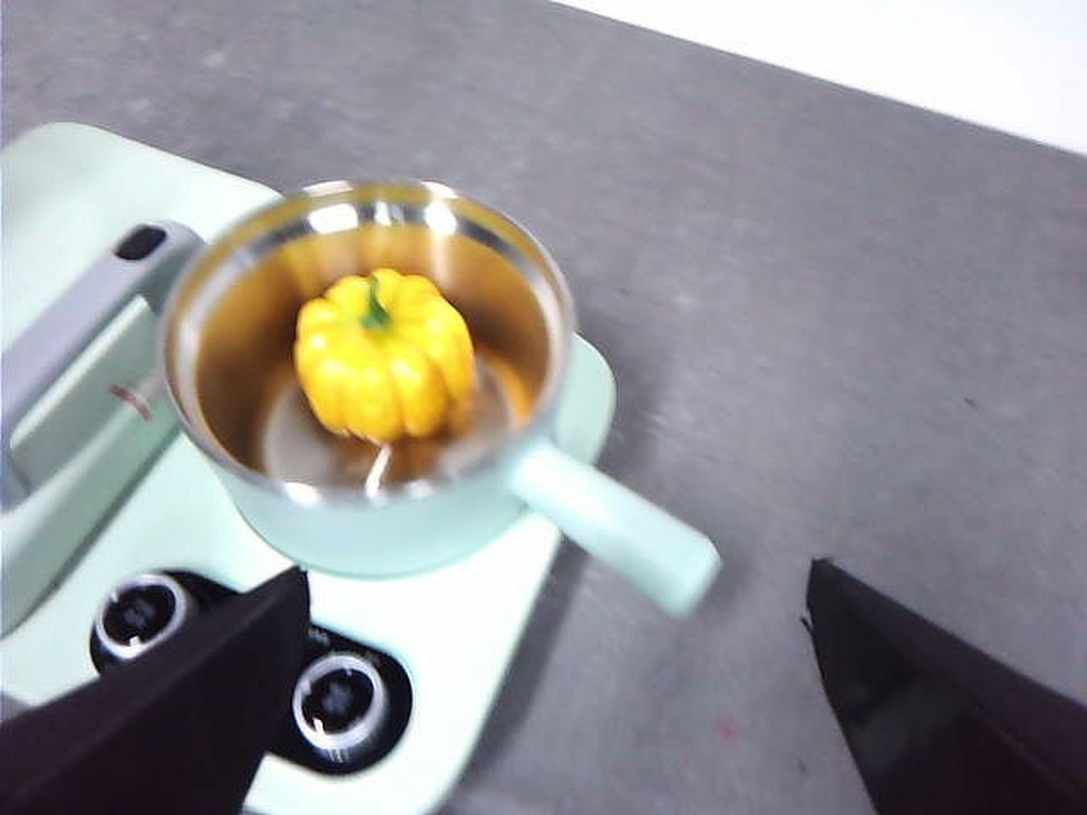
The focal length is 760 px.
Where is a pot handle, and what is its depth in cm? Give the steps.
Location: (647, 544)
Opposite edges: (525, 452), (707, 588)
Apparent span = sqrt((707 - 525)^2 + (588 - 452)^2) = 227 px
Physical span ≈ 8.4 cm
Distance = focal length * physical span / apparent span = 760 * 8.4 / 227 = 28.1 cm
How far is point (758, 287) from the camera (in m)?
0.52
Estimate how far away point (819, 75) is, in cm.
65.6
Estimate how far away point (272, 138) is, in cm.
56.1
